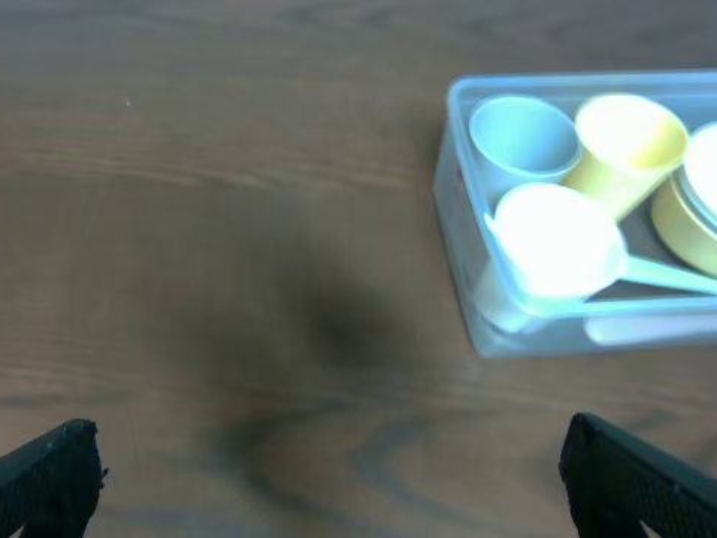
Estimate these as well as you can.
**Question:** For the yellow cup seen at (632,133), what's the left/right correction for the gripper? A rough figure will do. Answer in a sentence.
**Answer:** The lateral move that lines the hand up with the yellow cup seen at (632,133) is 230 mm right.

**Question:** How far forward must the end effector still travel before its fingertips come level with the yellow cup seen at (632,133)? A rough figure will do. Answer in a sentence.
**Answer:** For the fingertips to be even with the yellow cup seen at (632,133), the arm must advance 294 mm.

